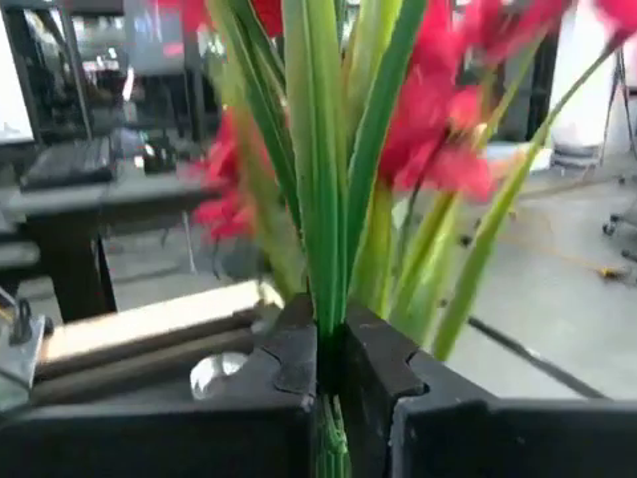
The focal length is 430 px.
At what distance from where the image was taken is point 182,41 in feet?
2.327

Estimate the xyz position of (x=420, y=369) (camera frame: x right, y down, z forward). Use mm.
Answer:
(16, 20, 68)

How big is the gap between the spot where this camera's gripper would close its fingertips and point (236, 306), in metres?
0.528

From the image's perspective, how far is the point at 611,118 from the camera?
14.857 feet

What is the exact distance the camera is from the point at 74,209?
0.697 metres

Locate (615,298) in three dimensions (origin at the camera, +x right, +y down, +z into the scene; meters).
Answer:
(1.568, 0.313, 2.361)

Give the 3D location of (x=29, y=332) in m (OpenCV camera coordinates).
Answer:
(-0.370, 0.120, 0.528)

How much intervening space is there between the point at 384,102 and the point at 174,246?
3.239 metres

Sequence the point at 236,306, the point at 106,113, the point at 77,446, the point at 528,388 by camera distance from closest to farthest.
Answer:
the point at 77,446, the point at 236,306, the point at 528,388, the point at 106,113

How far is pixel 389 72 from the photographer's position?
0.293ft

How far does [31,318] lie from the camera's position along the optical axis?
1.845ft

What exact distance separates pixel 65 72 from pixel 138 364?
3.064 metres

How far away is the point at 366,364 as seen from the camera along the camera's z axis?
0.072 metres

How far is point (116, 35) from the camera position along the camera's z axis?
9.438 feet

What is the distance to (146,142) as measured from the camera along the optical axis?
1.023 m

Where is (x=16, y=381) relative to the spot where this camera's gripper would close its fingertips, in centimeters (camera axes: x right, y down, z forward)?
(-32.9, 13.5, 33.1)

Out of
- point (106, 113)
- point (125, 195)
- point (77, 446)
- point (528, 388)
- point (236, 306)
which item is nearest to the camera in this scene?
point (77, 446)

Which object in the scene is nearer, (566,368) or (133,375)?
(133,375)

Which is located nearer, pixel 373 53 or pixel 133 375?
pixel 373 53

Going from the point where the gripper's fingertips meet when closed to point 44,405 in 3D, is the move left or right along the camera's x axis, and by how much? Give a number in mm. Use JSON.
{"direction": "left", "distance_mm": 295}

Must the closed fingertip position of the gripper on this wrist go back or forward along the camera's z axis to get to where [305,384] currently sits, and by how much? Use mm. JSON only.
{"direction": "back", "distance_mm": 48}

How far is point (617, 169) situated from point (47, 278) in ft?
17.849

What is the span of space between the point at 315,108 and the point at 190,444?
0.068m

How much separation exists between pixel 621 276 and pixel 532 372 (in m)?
1.196

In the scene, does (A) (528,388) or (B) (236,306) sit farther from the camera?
(A) (528,388)

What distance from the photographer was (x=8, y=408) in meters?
0.418

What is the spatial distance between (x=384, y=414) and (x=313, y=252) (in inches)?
1.54
